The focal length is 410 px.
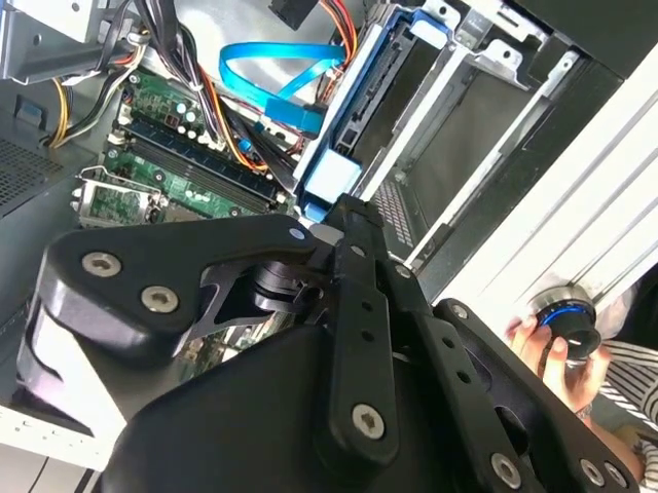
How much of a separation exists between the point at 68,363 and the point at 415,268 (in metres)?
0.19

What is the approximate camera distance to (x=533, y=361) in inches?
16.56

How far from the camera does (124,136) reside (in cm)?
34.0

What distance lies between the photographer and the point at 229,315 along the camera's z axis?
10.5 cm

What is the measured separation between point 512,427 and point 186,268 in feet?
0.28

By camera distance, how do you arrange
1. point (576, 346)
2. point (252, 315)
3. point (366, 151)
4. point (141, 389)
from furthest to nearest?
point (576, 346) > point (366, 151) > point (252, 315) > point (141, 389)

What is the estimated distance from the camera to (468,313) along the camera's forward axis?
119mm

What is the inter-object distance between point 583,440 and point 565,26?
6.22 inches

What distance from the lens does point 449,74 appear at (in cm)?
19.3

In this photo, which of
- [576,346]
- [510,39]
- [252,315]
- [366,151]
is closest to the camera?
[252,315]

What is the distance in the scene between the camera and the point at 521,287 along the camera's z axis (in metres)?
0.45

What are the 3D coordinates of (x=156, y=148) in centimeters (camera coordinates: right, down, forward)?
(-14.1, -8.0, 33.6)

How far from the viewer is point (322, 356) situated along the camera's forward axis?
3.10 inches

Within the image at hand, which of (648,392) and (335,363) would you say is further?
(648,392)

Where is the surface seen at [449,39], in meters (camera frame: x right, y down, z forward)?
(0.055, -0.093, 0.183)

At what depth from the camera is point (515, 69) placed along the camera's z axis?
0.19 m

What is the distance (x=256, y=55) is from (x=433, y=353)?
190mm

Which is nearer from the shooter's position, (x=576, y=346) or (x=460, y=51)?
(x=460, y=51)

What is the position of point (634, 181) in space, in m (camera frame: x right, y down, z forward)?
(0.290, -0.060, 0.380)

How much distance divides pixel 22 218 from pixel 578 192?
471 millimetres

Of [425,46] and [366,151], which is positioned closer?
[425,46]

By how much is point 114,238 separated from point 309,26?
0.30 m

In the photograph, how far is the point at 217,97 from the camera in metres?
0.29
